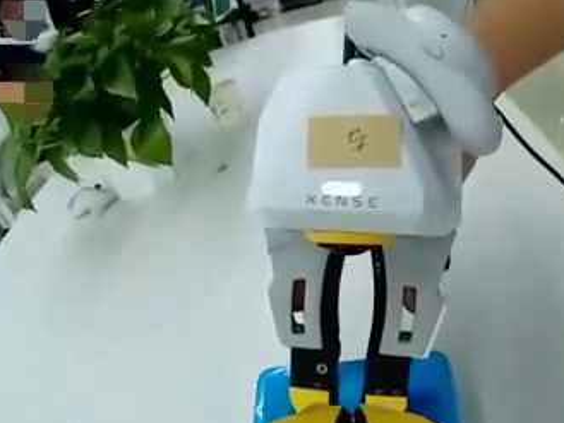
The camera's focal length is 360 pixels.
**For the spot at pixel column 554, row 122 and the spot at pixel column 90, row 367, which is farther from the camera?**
spot at pixel column 554, row 122

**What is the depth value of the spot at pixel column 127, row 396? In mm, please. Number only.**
298

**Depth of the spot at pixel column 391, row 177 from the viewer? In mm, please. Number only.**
91

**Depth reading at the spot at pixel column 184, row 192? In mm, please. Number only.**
555

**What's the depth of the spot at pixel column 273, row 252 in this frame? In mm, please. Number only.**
170

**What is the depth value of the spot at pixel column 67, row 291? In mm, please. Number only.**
464

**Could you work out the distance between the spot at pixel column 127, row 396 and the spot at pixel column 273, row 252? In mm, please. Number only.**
252

